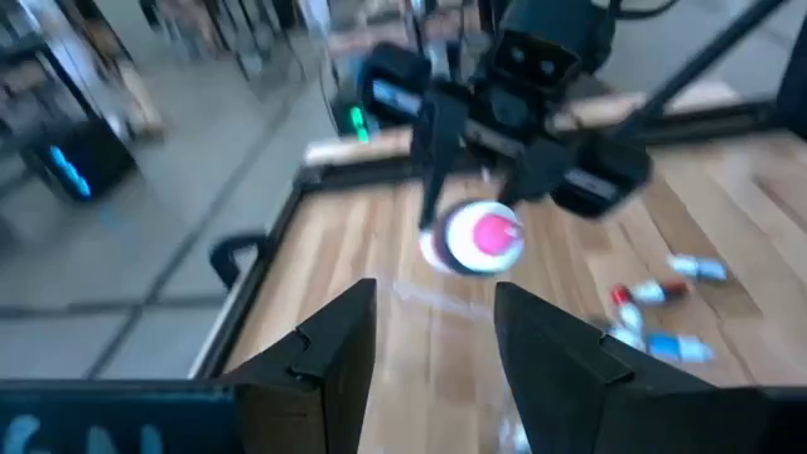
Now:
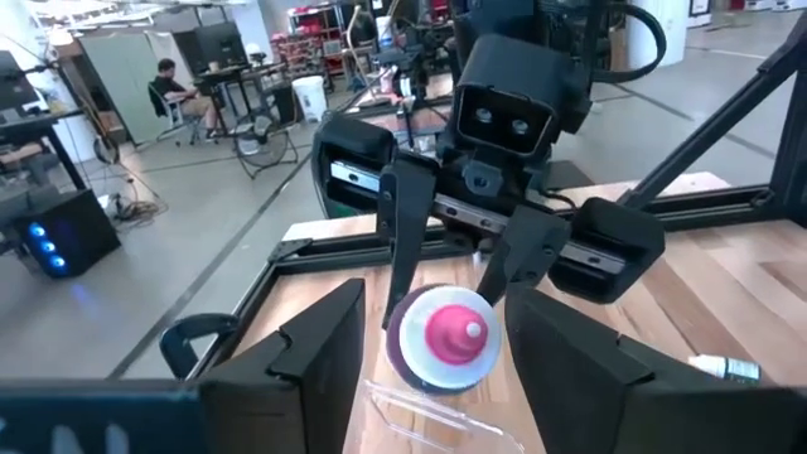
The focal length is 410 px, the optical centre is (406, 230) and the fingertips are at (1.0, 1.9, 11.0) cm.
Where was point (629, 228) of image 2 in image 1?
[622, 160]
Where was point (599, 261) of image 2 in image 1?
[596, 187]
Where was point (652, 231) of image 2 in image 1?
[640, 163]
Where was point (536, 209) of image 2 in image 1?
[550, 141]
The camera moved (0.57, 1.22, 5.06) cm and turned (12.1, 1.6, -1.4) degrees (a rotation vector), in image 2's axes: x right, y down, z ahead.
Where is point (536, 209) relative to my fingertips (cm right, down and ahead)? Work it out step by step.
Match in image 1: (550, 141)
Lens distortion: small
Corrected for the turn = (550, 141) rotated by (-12.1, -1.6, 1.4) degrees = (535, 233)
Disparity in y = 233 − 209 = 24 px
Pixels from centre = 233 − 230 = 3 px
Depth = (focal length × move down − pixels from centre × move ahead) ÷ disparity = (410 × 1.22 − 3 × 5.06) ÷ 24 = (500.2 − 15.18) ÷ 24 = 485.02 ÷ 24 = 20.2 cm
Right of the camera = (x − centre x) × depth ÷ focal length = (536 − 406) × 20.2 ÷ 410 = 6.4 cm
Down from the camera = (y − centre y) × depth ÷ focal length = (209 − 230) × 20.2 ÷ 410 = -1.0 cm
Offset = (right, down, depth) − fingertips = (6.4, -1.0, 20.2) − (1.0, 1.9, 11.0) = (5.4, -2.9, 9.2) cm
Between the fingers? no
